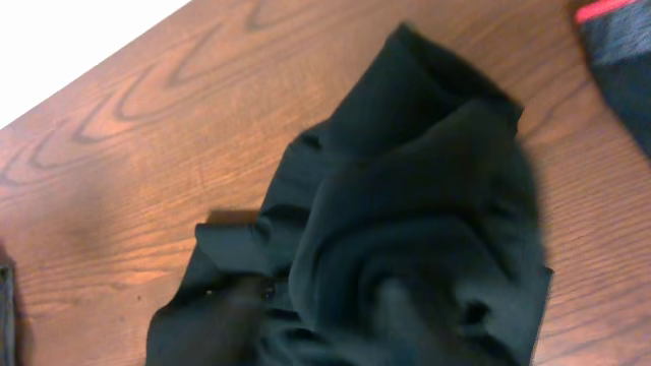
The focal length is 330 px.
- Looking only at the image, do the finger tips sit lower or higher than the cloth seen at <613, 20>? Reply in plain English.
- The finger tips are lower in the image.
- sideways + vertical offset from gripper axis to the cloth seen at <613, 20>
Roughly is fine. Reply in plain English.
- Approximately 8 inches right and 3 inches up.
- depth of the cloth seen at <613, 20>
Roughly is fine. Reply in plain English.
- It's 9 inches away.
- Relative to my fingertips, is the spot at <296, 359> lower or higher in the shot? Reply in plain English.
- In the shot, the spot at <296, 359> appears lower than the fingertips.
